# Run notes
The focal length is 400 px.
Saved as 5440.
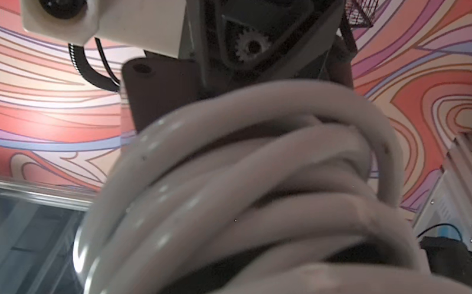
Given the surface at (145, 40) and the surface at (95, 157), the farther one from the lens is the surface at (95, 157).
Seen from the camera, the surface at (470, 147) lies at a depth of 0.67m.
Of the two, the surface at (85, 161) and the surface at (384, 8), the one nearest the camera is the surface at (384, 8).
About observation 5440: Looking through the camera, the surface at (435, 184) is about 0.75m away.
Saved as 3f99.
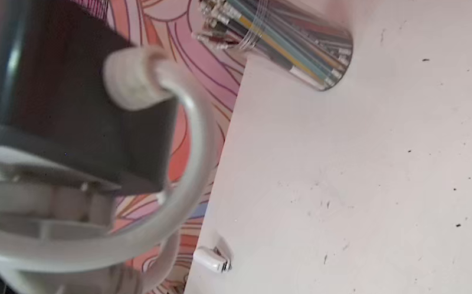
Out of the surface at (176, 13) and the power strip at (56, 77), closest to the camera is the power strip at (56, 77).
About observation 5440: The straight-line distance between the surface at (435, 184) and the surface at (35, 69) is 0.77m.
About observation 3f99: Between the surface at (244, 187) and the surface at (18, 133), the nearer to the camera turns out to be the surface at (18, 133).
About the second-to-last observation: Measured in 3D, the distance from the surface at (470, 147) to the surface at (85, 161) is 0.73m.
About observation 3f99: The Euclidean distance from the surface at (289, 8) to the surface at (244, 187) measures 0.29m.
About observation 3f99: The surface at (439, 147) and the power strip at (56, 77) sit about 0.37m from each other.
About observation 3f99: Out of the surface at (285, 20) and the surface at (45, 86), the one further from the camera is the surface at (285, 20).
